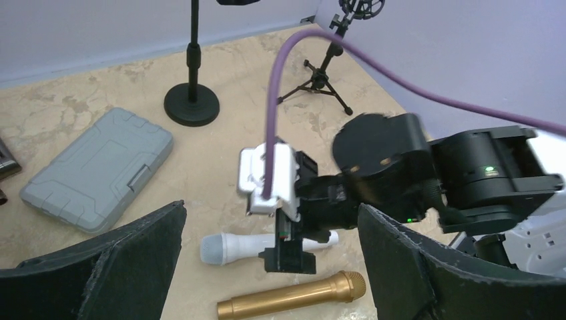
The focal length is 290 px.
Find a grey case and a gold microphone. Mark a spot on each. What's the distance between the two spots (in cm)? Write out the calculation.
Grey case: pixel (101, 167), depth ≈ 42.5 cm
Gold microphone: pixel (294, 296), depth ≈ 42.6 cm
Offset across the image ≈ 34.7 cm
Depth offset = 42.6 − 42.5 = 0.1 cm
Total distance = √(offset across the image² + depth offset²) = √(34.7² + 0.1²) = 34.7 cm
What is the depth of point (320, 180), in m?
0.302
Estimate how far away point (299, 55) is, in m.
0.794
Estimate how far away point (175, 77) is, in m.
0.623
